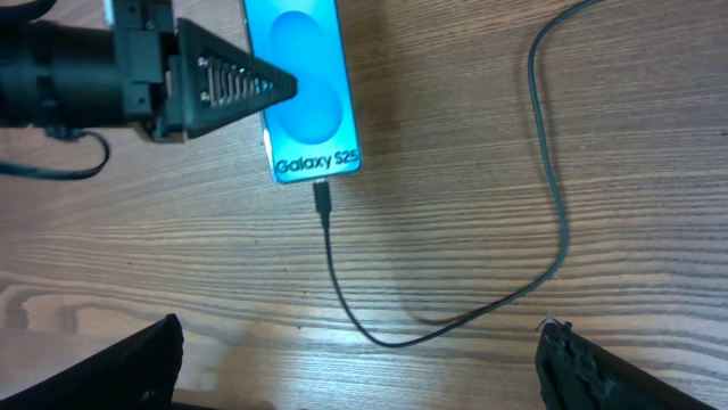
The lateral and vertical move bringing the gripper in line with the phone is 0.05m to the left and 0.07m up.
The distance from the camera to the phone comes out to 0.26m.
